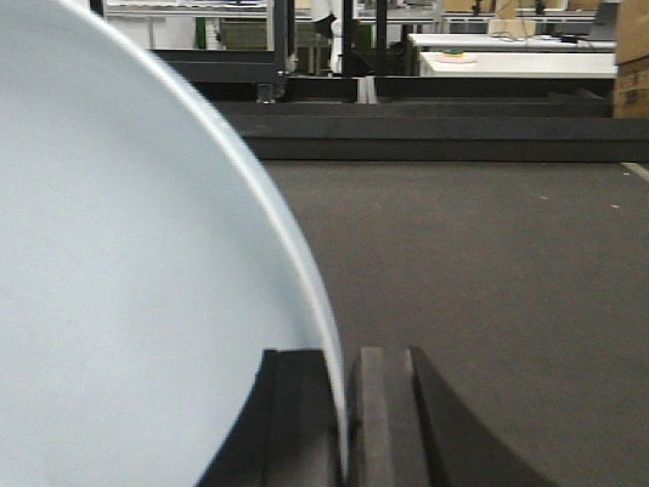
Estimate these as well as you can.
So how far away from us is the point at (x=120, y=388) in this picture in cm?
14 centimetres.
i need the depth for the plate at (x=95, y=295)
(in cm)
15 centimetres.
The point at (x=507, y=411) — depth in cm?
47 centimetres.
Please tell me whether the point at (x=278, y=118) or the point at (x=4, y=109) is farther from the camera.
The point at (x=278, y=118).
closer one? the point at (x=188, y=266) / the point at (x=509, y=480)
The point at (x=509, y=480).
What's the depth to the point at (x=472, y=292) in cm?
64 centimetres.
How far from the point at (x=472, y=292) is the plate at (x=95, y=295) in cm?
54 centimetres.
